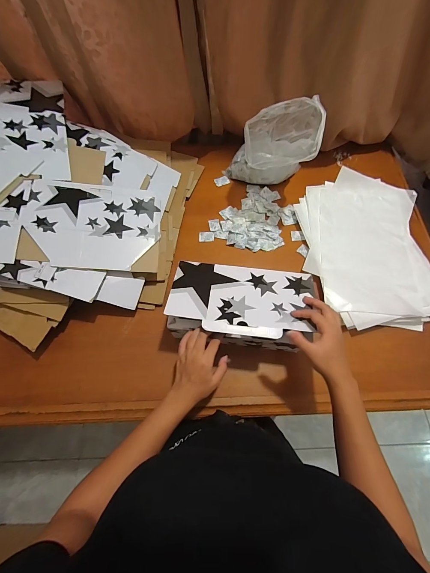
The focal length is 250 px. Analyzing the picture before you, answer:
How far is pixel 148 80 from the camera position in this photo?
2.086ft

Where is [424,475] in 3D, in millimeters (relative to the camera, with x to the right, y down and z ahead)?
(926, 833, 1125)

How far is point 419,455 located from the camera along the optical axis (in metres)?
1.15

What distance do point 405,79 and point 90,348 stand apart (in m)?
1.00

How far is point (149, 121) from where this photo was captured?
729mm

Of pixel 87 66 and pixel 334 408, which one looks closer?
pixel 334 408

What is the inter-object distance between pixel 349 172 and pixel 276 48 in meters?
0.35

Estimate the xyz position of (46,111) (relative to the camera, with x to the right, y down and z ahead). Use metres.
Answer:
(-0.406, -0.420, 0.612)

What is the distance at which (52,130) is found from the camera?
60.8 centimetres

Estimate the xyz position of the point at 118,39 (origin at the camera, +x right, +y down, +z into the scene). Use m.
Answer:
(-0.210, -0.540, 0.556)

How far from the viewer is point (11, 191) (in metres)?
0.54

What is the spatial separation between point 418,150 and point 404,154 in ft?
0.12

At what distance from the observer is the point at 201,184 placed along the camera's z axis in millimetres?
745

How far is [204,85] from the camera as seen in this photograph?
59.3 cm

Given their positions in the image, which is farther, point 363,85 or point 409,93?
point 409,93

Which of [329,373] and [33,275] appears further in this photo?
[33,275]

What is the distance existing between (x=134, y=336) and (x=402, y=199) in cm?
78.4

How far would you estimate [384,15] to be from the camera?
47.9cm

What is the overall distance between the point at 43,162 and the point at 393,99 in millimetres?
890

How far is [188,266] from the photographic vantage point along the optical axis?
533 mm

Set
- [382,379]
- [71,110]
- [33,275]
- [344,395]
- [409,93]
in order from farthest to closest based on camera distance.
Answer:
[71,110] → [409,93] → [382,379] → [33,275] → [344,395]

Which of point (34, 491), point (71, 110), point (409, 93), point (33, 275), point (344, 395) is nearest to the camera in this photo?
point (344, 395)

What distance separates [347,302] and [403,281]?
15.5cm
